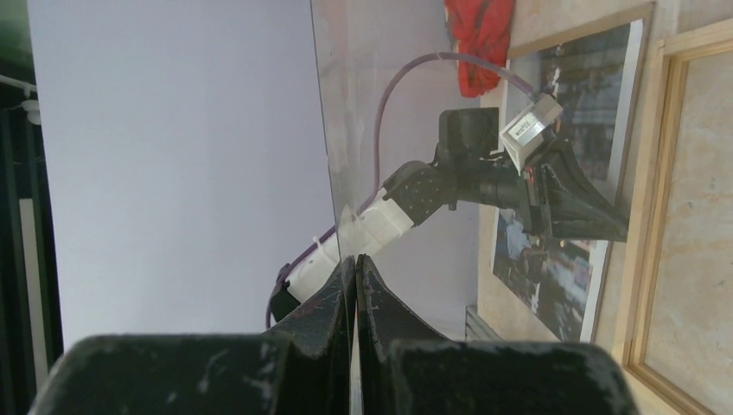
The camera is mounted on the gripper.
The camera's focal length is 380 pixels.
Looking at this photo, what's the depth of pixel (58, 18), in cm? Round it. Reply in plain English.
Measured from the camera, pixel (58, 18) is 74 centimeters away.
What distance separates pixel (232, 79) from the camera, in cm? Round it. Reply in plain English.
Looking through the camera, pixel (232, 79) is about 79 centimeters away.
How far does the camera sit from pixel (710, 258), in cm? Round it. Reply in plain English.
The distance from the camera to pixel (710, 258) is 31 centimeters.
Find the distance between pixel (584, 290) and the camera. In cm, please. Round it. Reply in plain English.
Seen from the camera, pixel (584, 290) lies at a depth of 46 centimeters.
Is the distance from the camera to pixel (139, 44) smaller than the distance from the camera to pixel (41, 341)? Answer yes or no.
Yes.
